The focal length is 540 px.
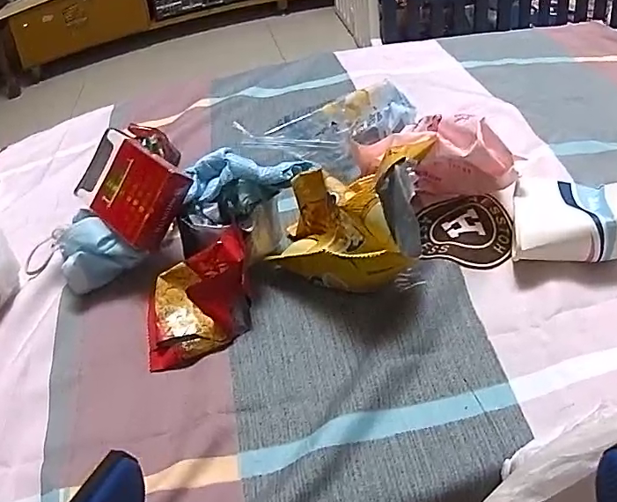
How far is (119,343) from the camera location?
331mm

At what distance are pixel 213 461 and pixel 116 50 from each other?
2.415 m

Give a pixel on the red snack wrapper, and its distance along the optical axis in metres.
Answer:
(198, 309), 0.327 metres

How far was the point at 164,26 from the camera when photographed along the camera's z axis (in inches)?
94.07

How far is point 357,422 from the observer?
0.263 meters

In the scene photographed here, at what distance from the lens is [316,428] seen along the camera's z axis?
0.880ft

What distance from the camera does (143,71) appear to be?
6.590 feet

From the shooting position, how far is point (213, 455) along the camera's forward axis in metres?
0.263

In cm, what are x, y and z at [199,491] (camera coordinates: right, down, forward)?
(-5.7, 11.8, 24.8)

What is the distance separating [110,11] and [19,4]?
0.422 meters

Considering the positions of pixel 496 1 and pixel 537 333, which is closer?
pixel 537 333

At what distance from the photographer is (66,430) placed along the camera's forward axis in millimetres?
285

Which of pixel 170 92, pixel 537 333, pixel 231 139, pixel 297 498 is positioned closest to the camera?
pixel 297 498

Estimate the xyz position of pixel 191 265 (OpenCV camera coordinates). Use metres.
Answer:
(-0.072, 0.008, 0.325)

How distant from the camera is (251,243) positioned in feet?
1.099

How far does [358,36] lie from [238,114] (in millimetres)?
1494

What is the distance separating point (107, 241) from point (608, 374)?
326mm

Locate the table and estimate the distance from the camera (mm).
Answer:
(557, 288), 316 mm

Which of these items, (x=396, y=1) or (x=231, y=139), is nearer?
(x=231, y=139)
